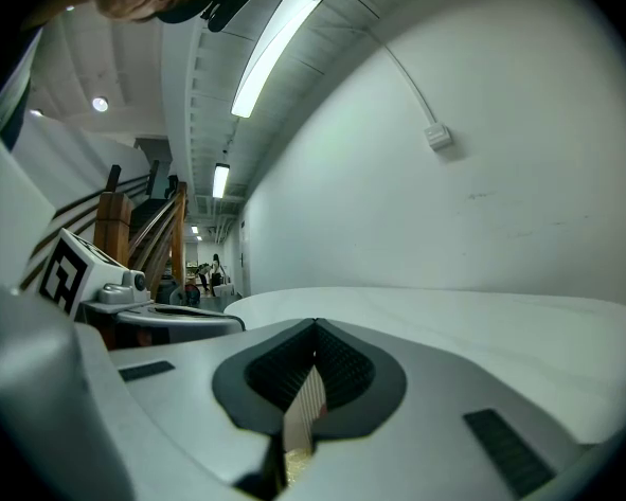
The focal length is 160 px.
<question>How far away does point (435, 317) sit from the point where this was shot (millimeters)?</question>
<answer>Around 304 mm.</answer>
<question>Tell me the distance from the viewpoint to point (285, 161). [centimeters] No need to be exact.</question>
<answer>Around 154 cm.</answer>
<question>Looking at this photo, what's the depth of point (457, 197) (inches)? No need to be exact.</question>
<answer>Around 16 in.</answer>
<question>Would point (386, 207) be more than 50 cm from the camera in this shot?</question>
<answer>Yep.</answer>
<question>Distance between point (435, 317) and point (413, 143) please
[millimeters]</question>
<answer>Around 653 mm.</answer>
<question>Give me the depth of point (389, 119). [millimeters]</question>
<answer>Around 582 mm.</answer>
